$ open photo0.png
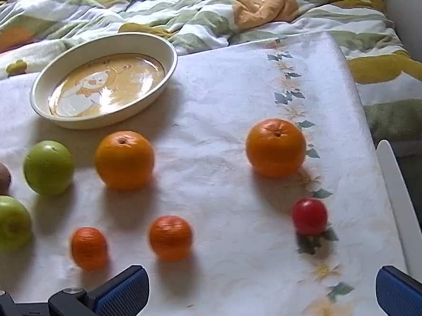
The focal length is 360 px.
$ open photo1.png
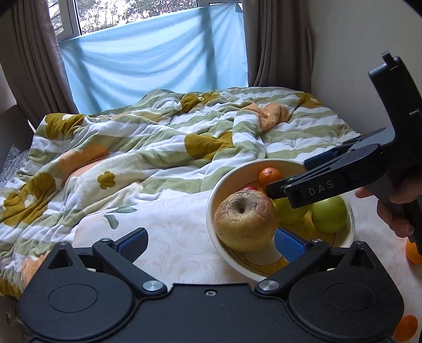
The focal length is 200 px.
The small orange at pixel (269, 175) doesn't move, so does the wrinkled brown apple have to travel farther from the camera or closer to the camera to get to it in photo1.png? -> farther
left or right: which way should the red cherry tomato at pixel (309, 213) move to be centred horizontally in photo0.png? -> left
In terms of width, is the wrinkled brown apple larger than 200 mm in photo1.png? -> No
